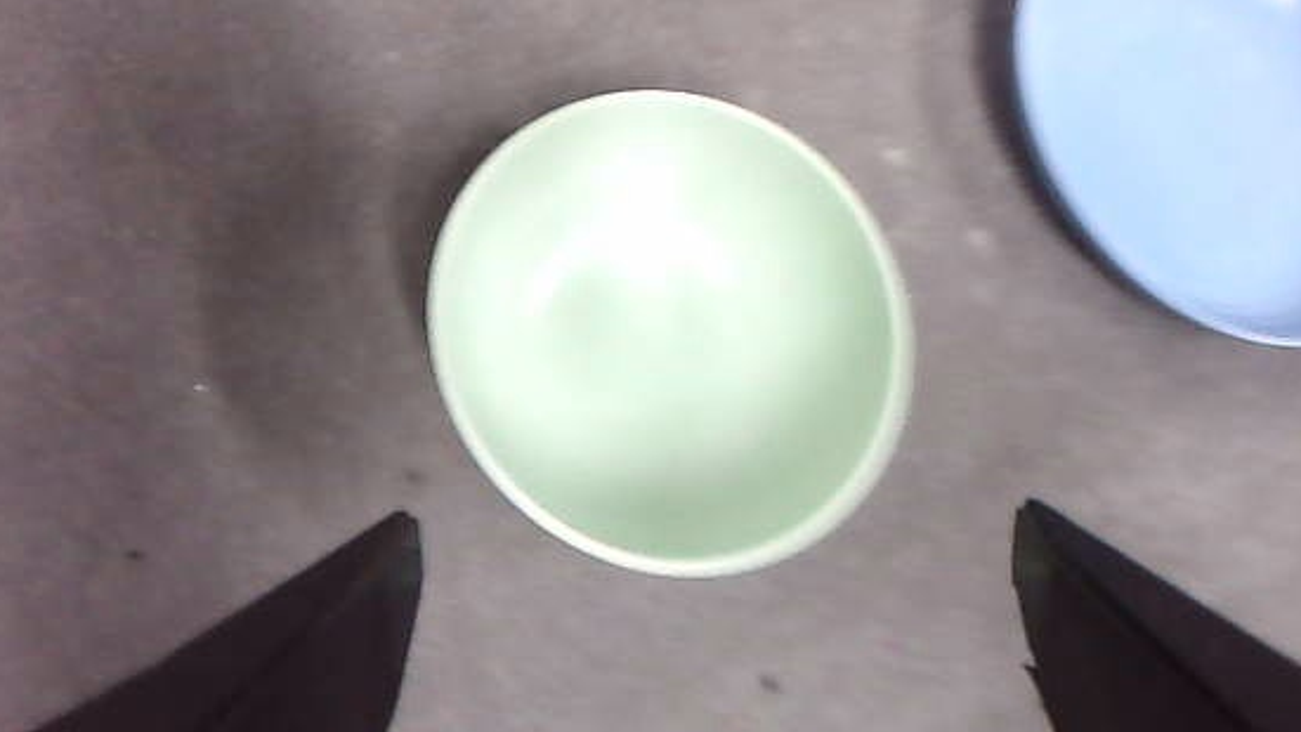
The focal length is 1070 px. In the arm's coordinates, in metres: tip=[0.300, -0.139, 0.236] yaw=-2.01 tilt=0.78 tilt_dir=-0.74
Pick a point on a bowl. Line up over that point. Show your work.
Bowl: pixel (667, 329)
Where the gripper would land: (523, 644)
Gap right in the image ~ 0.038 m
Gap up in the image ~ 0.095 m
Image right, in the arm's axes = (cos(yaw), sin(yaw)) = (cos(-2.01), sin(-2.01)) = (-0.425, -0.905)
Image up, in the arm's axes = (-sin(yaw), cos(yaw)) = (0.905, -0.425)
Move = gap right * image right + gap up * image up = 0.038 * (-0.425, -0.905) + 0.095 * (0.905, -0.425) = (0.070, -0.075) m
Goal = tip + move = (0.300, -0.139) + (0.070, -0.075) = (0.370, -0.214) m
Length of the move = sqrt(0.070**2 + (-0.075)**2) = 0.103 m
Lined up already (within 0.02 m)? 0.103 >= 0.02, so no
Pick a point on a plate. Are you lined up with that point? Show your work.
Plate: pixel (1224, 109)
Where the gripper would land: (523, 644)
Gap right in the image ~ 0.276 m
Gap up in the image ~ 0.214 m
Image right, in the arm's axes = (cos(yaw), sin(yaw)) = (cos(-2.01), sin(-2.01)) = (-0.425, -0.905)
Image up, in the arm's axes = (-sin(yaw), cos(yaw)) = (0.905, -0.425)
Move = gap right * image right + gap up * image up = 0.276 * (-0.425, -0.905) + 0.214 * (0.905, -0.425) = (0.076, -0.341) m
Goal = tip + move = (0.300, -0.139) + (0.076, -0.341) = (0.376, -0.480) m
Length of the move = sqrt(0.076**2 + (-0.341)**2) = 0.349 m
Lined up (within 0.02 m)? 0.349 >= 0.02, so no
